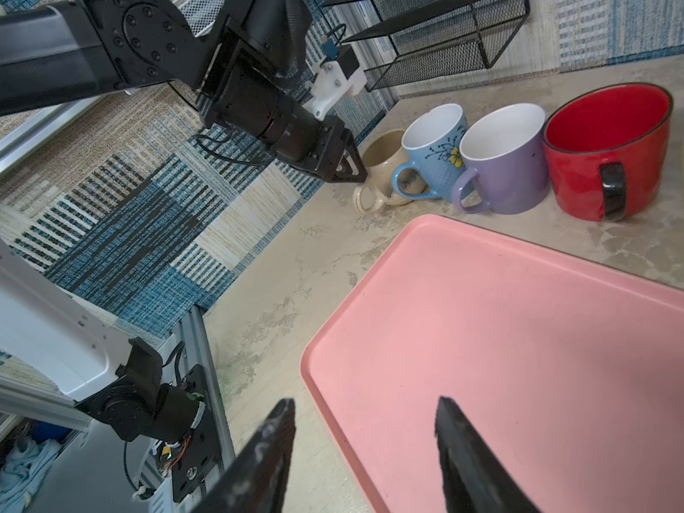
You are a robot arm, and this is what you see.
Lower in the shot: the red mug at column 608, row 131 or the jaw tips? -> In the shot, the jaw tips appear lower than the red mug at column 608, row 131.
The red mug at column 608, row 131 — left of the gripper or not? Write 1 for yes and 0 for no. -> 0
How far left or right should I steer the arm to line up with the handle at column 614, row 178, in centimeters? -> Probably 19.2 cm to the right.
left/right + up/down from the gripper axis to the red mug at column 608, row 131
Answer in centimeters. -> Move the gripper 24.3 cm to the right and 6.0 cm up.
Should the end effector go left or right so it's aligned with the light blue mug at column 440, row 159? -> Confirmed: right.
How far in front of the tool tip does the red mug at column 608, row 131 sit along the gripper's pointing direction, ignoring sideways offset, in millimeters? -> About 240 mm, forward only.
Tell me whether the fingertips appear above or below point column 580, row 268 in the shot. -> In the shot, the fingertips are below point column 580, row 268.
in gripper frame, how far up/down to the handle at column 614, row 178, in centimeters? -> The up/down offset of the handle at column 614, row 178 from the tool axis, in the end effector's frame, is 3.6 cm up.
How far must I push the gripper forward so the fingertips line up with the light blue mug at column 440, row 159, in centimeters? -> Roughly 30.3 cm ahead of the tips.
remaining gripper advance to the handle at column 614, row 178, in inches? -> Close to 6.1 in.
